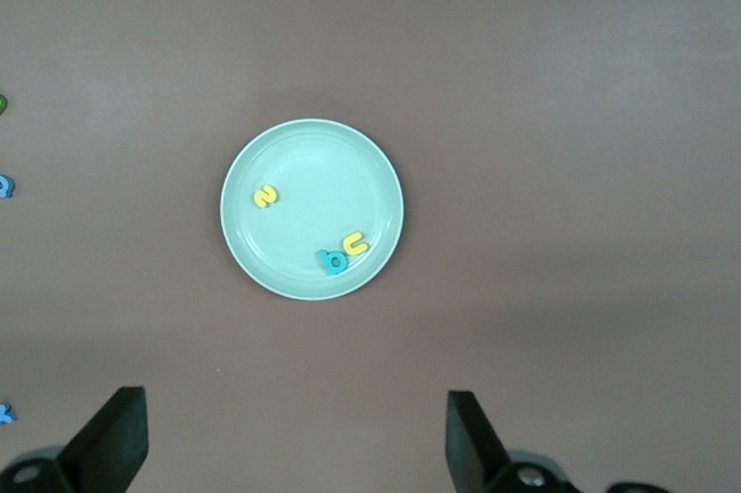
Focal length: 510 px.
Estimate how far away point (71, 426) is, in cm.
62.1
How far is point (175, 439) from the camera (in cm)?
62.1
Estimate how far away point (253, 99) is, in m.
0.565
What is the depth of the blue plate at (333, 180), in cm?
56.3
